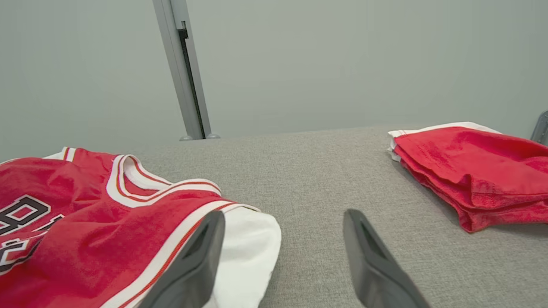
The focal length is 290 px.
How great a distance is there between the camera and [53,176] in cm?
29.7

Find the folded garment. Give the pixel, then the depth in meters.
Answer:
(492, 174), 0.249 meters

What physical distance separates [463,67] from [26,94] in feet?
3.628

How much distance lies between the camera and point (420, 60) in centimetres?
76.8

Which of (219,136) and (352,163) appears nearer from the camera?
(352,163)

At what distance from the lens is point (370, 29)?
0.730 m

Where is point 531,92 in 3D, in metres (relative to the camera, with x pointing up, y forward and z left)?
(0.172, 0.817, -0.711)

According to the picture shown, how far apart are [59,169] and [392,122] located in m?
0.774

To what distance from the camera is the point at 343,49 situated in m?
0.746

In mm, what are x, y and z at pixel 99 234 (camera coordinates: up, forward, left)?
(-57, 205, 125)

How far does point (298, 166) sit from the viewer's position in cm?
34.9

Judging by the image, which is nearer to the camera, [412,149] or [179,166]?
[412,149]

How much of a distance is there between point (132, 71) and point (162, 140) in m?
0.184

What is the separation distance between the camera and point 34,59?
0.717 meters

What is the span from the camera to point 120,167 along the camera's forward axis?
13.53 inches

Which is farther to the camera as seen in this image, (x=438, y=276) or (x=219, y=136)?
(x=219, y=136)

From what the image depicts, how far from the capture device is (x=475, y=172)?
0.852ft

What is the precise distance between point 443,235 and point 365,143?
0.638 feet
